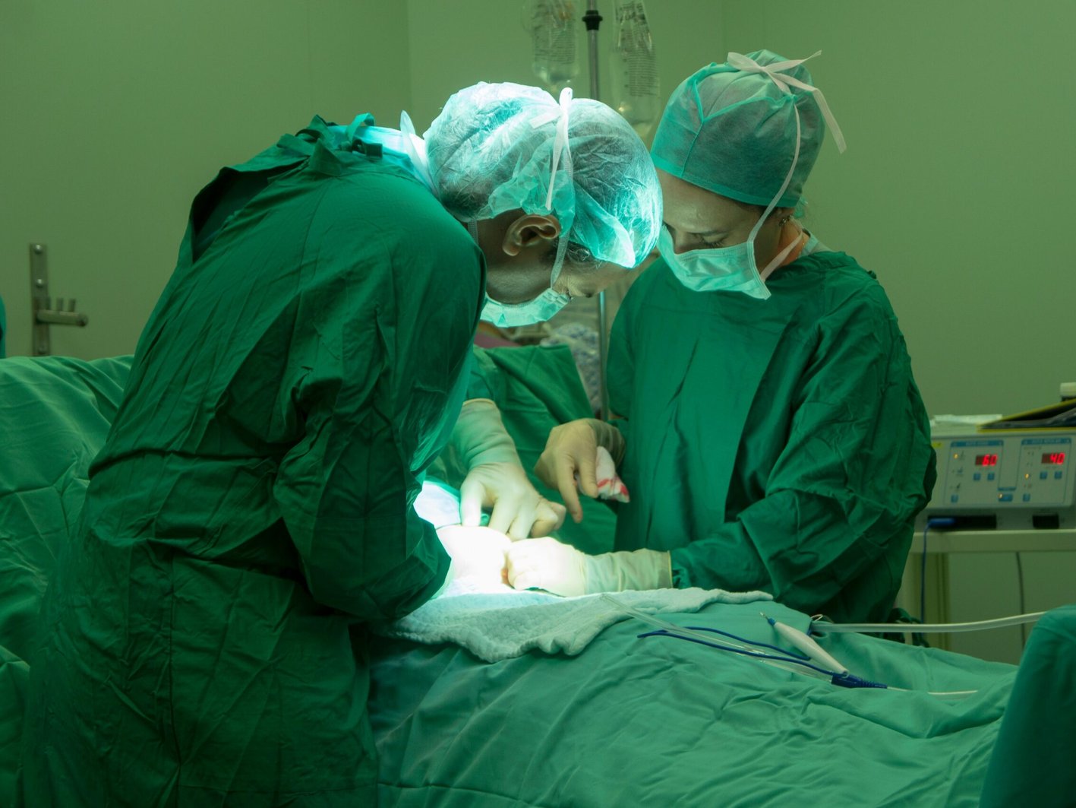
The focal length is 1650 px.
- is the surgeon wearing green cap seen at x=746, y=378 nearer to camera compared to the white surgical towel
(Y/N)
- N
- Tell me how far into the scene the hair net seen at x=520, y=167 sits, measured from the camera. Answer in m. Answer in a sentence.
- Its depth is about 1.68 m.
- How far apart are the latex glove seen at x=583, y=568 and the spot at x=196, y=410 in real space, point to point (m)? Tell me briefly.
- Roughly 0.59 m in a straight line.
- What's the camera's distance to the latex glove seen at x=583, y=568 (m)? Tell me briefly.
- About 1.96 m from the camera.
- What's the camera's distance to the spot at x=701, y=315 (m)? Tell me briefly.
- Close to 2.26 m.
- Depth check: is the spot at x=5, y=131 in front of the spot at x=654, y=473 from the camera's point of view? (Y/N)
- N
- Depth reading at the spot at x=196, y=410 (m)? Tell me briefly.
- 1.53 m, roughly.
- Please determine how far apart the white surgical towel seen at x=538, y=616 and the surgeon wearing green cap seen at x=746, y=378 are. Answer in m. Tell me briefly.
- About 0.55 m.
